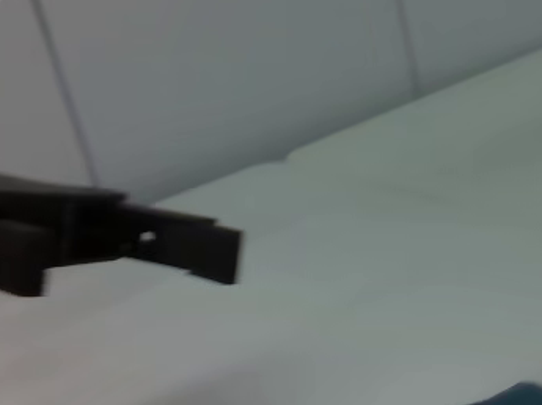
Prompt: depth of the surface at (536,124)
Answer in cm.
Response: approx. 87.8 centimetres

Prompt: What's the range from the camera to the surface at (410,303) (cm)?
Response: approx. 59.2 centimetres

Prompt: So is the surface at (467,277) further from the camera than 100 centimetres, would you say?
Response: no

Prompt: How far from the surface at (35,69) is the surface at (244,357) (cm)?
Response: approx. 43.9 centimetres

